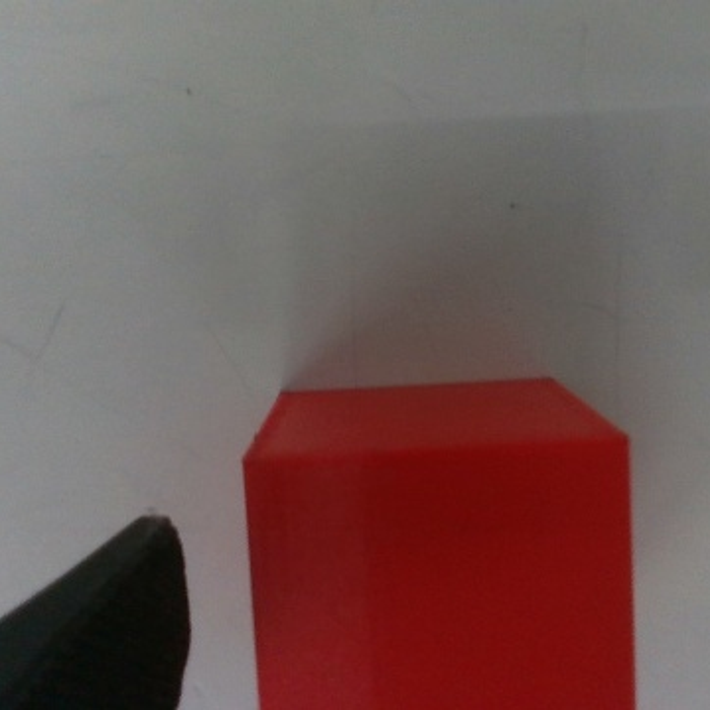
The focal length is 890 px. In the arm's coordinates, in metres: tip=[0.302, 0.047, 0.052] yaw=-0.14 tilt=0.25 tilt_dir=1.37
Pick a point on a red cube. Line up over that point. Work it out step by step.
Red cube: pixel (438, 543)
Where the gripper would land: (458, 591)
Offset right in the picture ≈ -0.002 m
Offset up in the picture ≈ 0.008 m
Picture right, in the arm's axes = (cos(yaw), sin(yaw)) = (cos(-0.14), sin(-0.14)) = (0.990, -0.140)
Picture up, in the arm's axes = (-sin(yaw), cos(yaw)) = (0.140, 0.990)
Move = offset right * picture right + offset up * picture up = -0.002 * (0.990, -0.140) + 0.008 * (0.140, 0.990) = (-0.001, 0.008) m
Target = tip + move = (0.302, 0.047) + (-0.001, 0.008) = (0.301, 0.055) m
Distance to move = sqrt((-0.001)^2 + 0.008^2) = 0.008 m
Lined up to begin with (within 0.02 m)? 0.008 < 0.02, so yes
